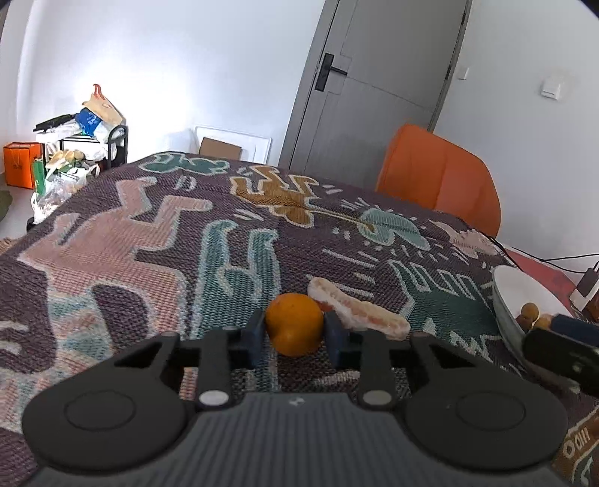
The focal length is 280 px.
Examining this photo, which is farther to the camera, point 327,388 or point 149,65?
point 149,65

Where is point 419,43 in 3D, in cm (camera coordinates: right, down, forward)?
(72.8, -123.8, 119.8)

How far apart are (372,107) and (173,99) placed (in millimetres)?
1159

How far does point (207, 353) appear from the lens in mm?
81

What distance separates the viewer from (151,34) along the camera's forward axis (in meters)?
1.078

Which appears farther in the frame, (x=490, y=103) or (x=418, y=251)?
(x=490, y=103)

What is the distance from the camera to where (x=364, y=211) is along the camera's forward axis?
14.72 inches

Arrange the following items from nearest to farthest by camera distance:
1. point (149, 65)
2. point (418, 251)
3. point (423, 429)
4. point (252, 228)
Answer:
point (423, 429), point (252, 228), point (418, 251), point (149, 65)

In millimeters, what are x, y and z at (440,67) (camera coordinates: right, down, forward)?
(877, -1132, 1278)

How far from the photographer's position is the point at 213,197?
0.306m

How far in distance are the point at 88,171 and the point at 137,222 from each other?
1354mm

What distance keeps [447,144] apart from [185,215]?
0.807 metres

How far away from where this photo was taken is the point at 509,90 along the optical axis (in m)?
0.854

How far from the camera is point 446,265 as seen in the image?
327 millimetres

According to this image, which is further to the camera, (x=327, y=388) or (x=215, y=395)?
(x=327, y=388)

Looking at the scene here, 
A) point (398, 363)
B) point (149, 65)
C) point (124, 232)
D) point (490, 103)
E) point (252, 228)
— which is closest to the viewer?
point (398, 363)

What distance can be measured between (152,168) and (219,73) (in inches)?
51.69

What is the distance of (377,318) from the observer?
0.615 ft

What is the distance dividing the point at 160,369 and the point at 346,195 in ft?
1.303

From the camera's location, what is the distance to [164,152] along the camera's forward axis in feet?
1.320

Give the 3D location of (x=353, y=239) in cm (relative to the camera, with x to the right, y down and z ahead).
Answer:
(6.3, -1.5, 31.2)

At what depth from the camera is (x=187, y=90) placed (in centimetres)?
131.6

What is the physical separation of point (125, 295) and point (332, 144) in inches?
62.14
